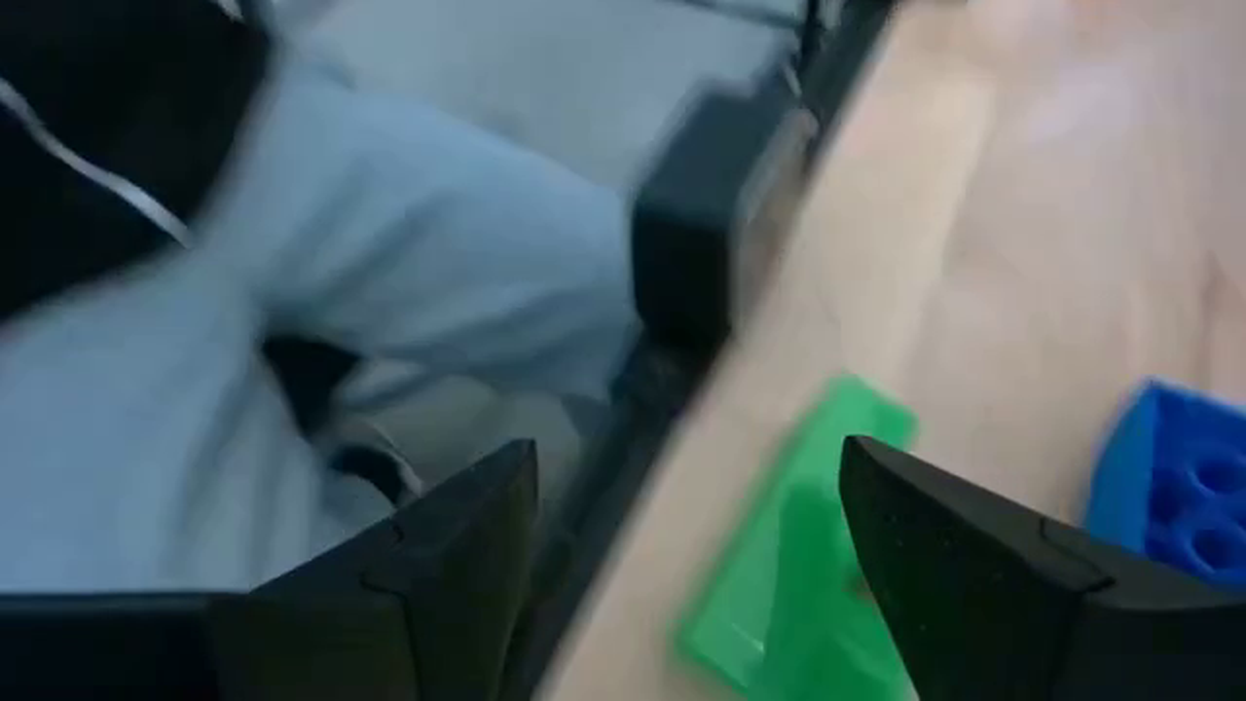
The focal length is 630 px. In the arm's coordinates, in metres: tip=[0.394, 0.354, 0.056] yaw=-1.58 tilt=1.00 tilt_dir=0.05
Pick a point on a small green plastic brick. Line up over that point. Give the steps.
Small green plastic brick: at (799, 555)
Where the gripper would land: (690, 545)
Offset right in the picture ≈ 0.019 m
Offset up in the picture ≈ -0.013 m
Picture right, in the arm's axes = (cos(yaw), sin(yaw)) = (cos(-1.58), sin(-1.58)) = (-0.009, -1.000)
Picture up, in the arm's axes = (-sin(yaw), cos(yaw)) = (1.000, -0.009)
Move = offset right × picture right + offset up × picture up = 0.019 × (-0.009, -1.000) + (-0.013) × (1.000, -0.009) = (-0.013, -0.019) m
Goal = tip + move = (0.394, 0.354) + (-0.013, -0.019) = (0.381, 0.335) m
Distance to move = √((-0.013)² + (-0.019)²) = 0.023 m
Lined up to begin with (within 0.02 m)? 0.023 ≥ 0.02, so no
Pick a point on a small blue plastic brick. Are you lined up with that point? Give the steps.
Small blue plastic brick: at (1169, 485)
Where the gripper would land: (690, 545)
Offset right in the picture ≈ 0.095 m
Offset up in the picture ≈ 0.003 m
Picture right, in the arm's axes = (cos(yaw), sin(yaw)) = (cos(-1.58), sin(-1.58)) = (-0.009, -1.000)
Picture up, in the arm's axes = (-sin(yaw), cos(yaw)) = (1.000, -0.009)
Move = offset right × picture right + offset up × picture up = 0.095 × (-0.009, -1.000) + 0.003 × (1.000, -0.009) = (0.002, -0.095) m
Goal = tip + move = (0.394, 0.354) + (0.002, -0.095) = (0.396, 0.259) m
Distance to move = √(0.002² + (-0.095)²) = 0.095 m
Lined up (within 0.02 m)? 0.095 ≥ 0.02, so no
